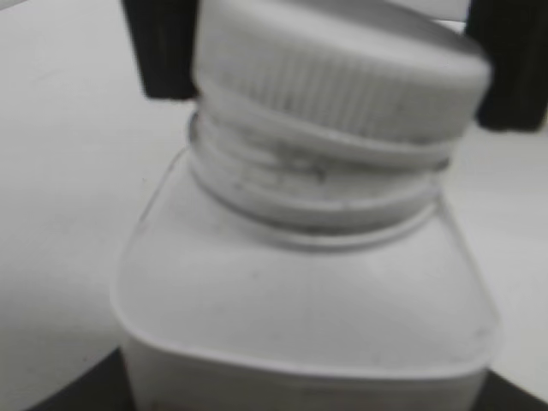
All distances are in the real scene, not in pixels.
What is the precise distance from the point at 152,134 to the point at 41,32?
9.38 inches

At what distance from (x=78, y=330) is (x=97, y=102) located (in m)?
0.200

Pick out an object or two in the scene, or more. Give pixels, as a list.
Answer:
- ribbed white cap [342, 72]

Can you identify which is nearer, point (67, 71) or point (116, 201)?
point (116, 201)

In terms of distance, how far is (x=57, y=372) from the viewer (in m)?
0.147

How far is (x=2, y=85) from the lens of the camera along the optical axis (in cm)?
32.1

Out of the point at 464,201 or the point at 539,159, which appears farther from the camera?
the point at 539,159

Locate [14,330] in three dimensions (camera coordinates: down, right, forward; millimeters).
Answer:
(52, -97, 159)

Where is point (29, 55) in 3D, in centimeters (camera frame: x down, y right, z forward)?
(-11.9, -21.4, 37.2)

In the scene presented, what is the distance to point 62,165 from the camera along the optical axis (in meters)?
0.245

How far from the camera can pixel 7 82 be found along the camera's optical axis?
0.326 metres

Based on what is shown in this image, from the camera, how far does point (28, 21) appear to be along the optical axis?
0.442 meters

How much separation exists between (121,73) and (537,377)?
0.347 meters

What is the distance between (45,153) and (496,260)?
0.257 meters

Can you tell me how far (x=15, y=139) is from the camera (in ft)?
0.864

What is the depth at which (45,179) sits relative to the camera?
23.4 cm

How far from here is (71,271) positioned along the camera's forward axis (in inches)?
7.25

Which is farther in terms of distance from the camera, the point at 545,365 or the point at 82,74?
the point at 82,74
